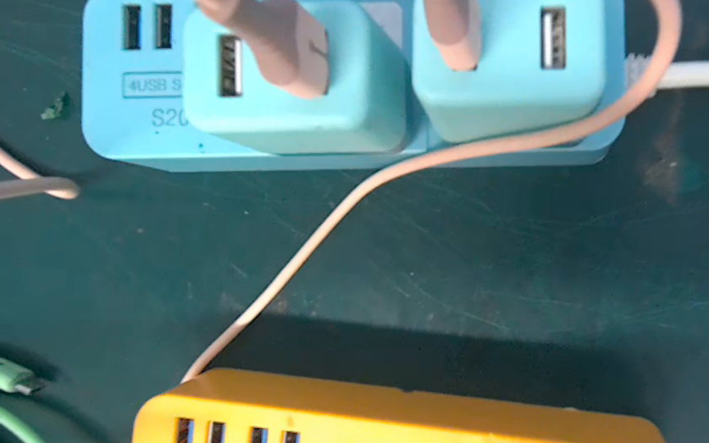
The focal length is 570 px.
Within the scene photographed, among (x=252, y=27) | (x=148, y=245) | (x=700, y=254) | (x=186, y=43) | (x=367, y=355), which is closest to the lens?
(x=252, y=27)

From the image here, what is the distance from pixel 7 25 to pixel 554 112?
20.7 centimetres

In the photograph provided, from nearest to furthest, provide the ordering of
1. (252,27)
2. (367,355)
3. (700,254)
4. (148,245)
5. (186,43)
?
(252,27) < (186,43) < (700,254) < (367,355) < (148,245)

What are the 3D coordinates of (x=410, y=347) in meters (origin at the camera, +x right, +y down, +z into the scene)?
(0.020, 0.040, 0.194)

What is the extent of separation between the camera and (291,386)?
7.57 inches

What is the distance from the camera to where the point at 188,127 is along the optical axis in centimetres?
18.8

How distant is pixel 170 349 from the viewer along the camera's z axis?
0.719 ft

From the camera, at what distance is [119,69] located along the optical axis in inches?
7.71

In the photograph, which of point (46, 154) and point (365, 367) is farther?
point (46, 154)

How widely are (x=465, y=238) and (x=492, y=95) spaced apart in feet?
0.249

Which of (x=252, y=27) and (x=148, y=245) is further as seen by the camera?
(x=148, y=245)

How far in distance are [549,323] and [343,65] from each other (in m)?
0.106

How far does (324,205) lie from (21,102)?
11.5cm

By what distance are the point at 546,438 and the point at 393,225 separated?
0.269 feet

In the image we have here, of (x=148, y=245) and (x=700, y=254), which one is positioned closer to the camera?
(x=700, y=254)

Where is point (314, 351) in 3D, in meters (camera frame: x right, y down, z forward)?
(-0.011, 0.041, 0.204)

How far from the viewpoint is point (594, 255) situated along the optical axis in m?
0.177

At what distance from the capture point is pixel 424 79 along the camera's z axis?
125 millimetres

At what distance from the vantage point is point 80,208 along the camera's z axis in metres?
0.232

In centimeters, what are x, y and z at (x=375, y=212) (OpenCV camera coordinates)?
(0.9, -0.3, 19.9)

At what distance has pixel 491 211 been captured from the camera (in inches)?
7.39

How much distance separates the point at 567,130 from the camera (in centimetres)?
13.6
